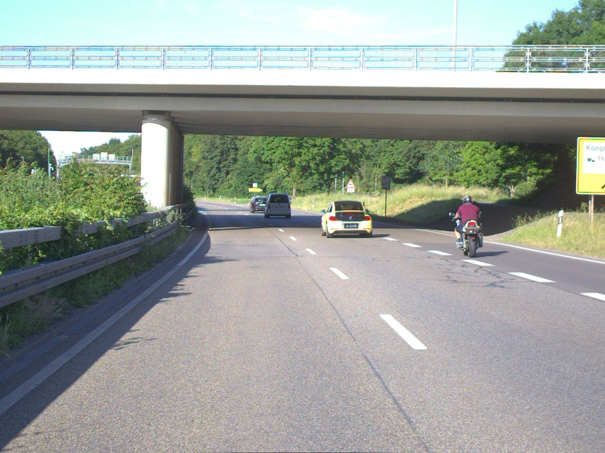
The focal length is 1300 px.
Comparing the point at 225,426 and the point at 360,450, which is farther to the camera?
the point at 225,426

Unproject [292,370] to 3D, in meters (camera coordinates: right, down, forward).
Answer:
(-0.09, 1.26, 11.48)

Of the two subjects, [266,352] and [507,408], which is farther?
[266,352]

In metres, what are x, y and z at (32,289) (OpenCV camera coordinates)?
(-2.89, 0.68, 13.85)

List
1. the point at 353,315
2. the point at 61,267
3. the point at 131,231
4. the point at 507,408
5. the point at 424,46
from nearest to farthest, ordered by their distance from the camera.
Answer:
1. the point at 507,408
2. the point at 61,267
3. the point at 353,315
4. the point at 131,231
5. the point at 424,46

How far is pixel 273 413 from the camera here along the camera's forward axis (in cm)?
920

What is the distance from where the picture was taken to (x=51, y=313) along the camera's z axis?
14192 millimetres

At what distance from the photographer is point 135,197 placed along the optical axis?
93.3 feet

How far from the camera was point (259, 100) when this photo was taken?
182ft

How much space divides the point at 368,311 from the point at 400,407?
7.95 metres

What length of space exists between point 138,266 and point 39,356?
1249cm

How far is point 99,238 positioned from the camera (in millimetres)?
20449

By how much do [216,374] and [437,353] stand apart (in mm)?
2629

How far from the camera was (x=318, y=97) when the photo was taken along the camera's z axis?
54.5 meters

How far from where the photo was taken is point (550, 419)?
904 cm

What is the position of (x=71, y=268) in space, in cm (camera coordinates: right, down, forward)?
(-301, 54, 1684)

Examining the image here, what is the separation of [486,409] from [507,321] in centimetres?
666

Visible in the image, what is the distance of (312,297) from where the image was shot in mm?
19748

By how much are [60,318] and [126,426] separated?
21.1ft

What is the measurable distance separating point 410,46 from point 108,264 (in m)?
32.1

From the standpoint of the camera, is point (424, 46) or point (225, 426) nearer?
point (225, 426)

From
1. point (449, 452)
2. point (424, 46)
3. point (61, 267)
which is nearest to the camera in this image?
point (449, 452)

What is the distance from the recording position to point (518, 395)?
10.2 m
